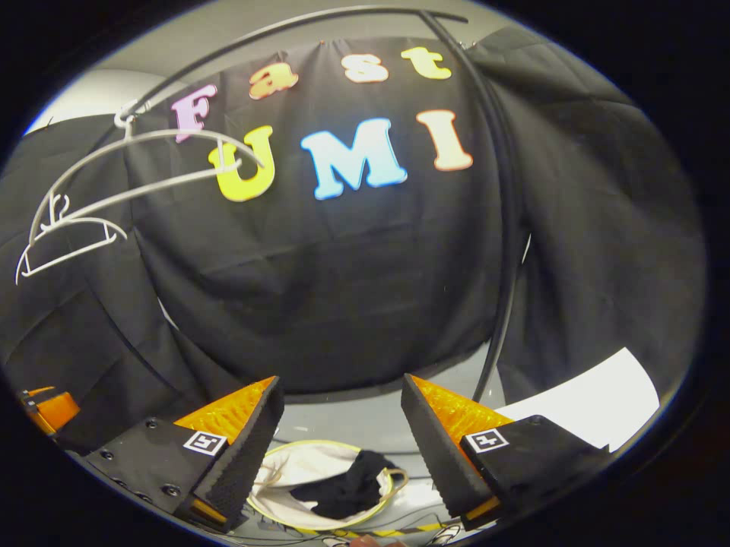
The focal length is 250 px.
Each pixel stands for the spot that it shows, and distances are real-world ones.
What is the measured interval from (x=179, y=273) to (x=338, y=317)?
26.90 inches

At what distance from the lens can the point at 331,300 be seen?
894 millimetres

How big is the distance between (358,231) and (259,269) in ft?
1.295

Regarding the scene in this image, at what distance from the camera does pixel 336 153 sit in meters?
0.791

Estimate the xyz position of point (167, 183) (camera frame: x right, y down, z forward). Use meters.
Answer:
(-0.812, -0.444, 0.700)

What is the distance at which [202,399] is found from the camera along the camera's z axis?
72.6 cm

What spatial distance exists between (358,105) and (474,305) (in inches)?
40.88

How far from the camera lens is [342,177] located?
0.813 metres

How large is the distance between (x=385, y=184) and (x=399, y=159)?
127 mm

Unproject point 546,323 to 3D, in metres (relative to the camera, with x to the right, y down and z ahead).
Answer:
(0.703, 0.206, 0.724)

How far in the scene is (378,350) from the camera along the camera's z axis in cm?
96.1

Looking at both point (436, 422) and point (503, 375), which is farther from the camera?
point (503, 375)

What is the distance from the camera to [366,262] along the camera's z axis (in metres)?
0.878

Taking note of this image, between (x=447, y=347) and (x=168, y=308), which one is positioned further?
(x=447, y=347)

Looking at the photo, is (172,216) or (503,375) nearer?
(172,216)

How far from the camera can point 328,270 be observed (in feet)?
2.867

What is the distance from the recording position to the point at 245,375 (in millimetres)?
902
